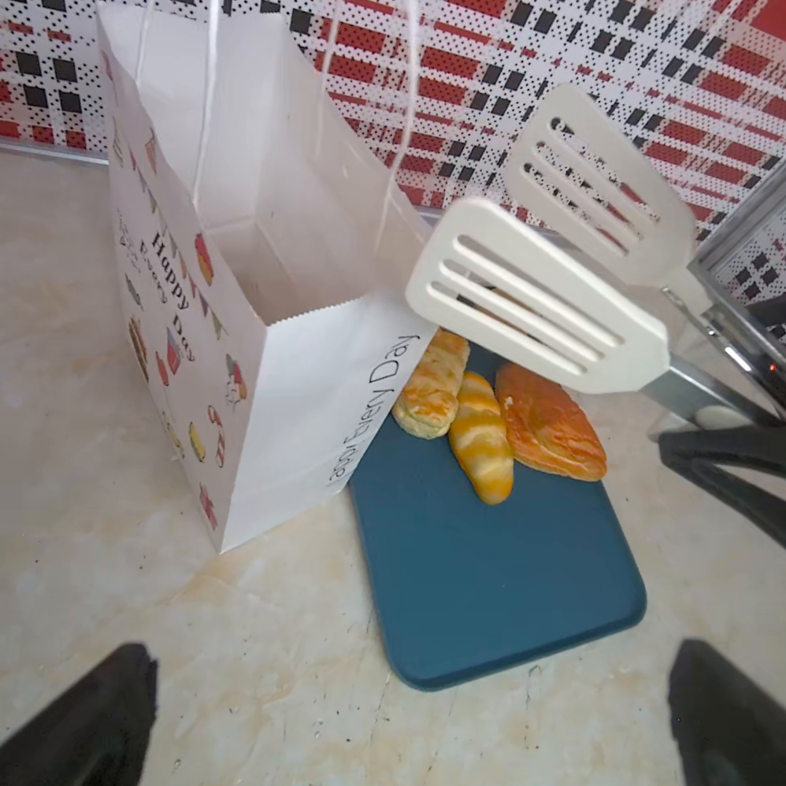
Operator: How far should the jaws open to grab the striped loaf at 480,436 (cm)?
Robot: 6
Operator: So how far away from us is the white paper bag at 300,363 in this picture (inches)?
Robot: 10
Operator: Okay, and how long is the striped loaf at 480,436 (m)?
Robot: 0.12
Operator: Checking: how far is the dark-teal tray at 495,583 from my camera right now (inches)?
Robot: 19
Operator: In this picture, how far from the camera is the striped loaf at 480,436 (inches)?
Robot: 20
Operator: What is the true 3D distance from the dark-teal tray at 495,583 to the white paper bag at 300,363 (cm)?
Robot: 31
